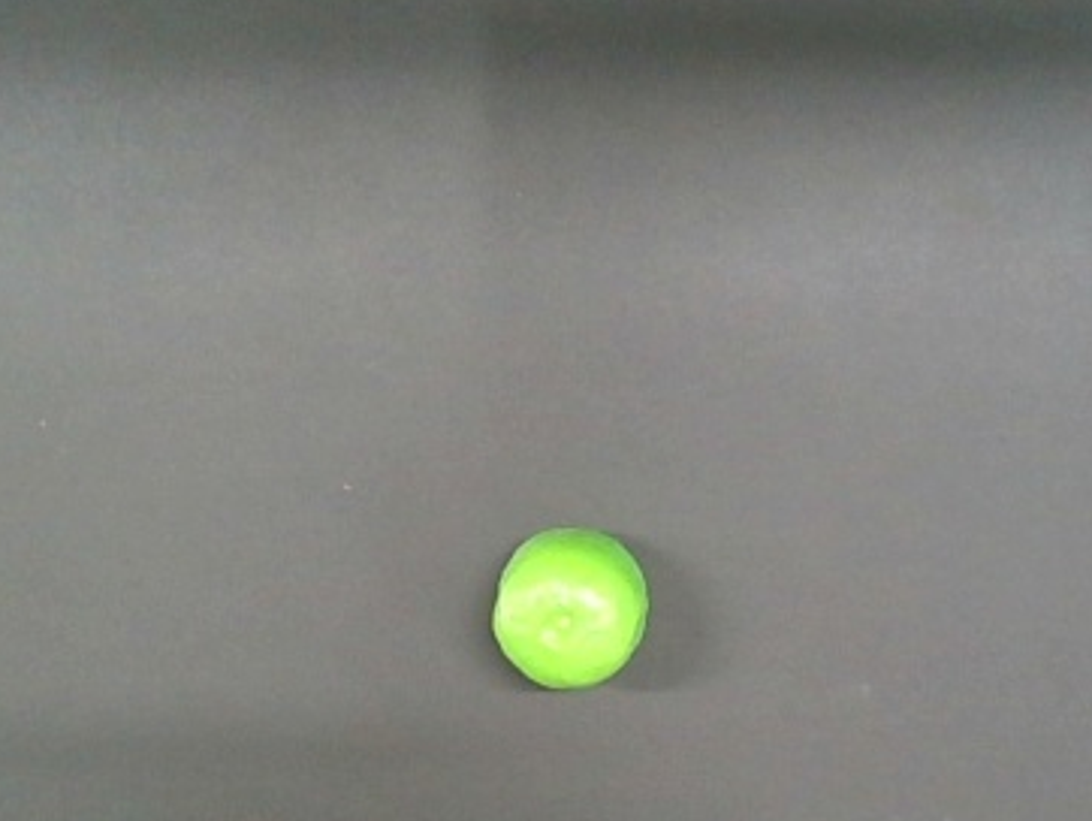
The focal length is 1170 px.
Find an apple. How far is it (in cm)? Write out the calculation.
Location: (571, 608)
Opposite edges: (571, 529), (571, 689)
Size in the image = 689 - 529 = 160 px
Physical size ≈ 7.8 cm
Distance from the camera = focal length * physical size / size in the image = 1170 * 7.8 / 160 = 57.0 cm
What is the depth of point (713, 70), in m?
0.578
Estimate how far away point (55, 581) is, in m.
0.632
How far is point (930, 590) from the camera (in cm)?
61.2
